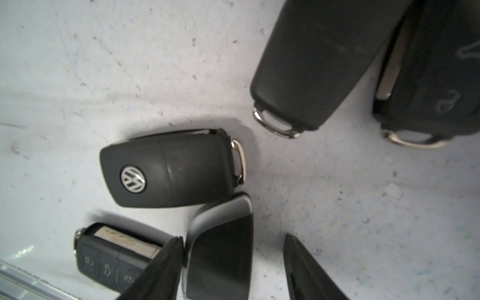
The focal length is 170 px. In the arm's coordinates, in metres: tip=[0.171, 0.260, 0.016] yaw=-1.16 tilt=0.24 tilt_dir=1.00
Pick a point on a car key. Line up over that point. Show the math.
Car key: at (221, 249)
Going straight down, the gripper lands at: (236, 245)
Gap right in the image ≈ -0.006 m
Gap up in the image ≈ 0.008 m (measured parallel to the ground, though from here the point appears below the landing spot)
Image right, in the arm's axes = (cos(yaw), sin(yaw)) = (cos(-1.16), sin(-1.16)) = (0.399, -0.917)
Image up, in the arm's axes = (-sin(yaw), cos(yaw)) = (0.917, 0.399)
Move = gap right * image right + gap up * image up = -0.006 * (0.399, -0.917) + 0.008 * (0.917, 0.399) = (0.005, 0.009) m
Goal = tip + move = (0.171, 0.260) + (0.005, 0.009) = (0.176, 0.269) m
Distance to move = sqrt(0.005^2 + 0.009^2) = 0.010 m
Already lined up (within 0.02 m)? 0.010 < 0.02, so yes
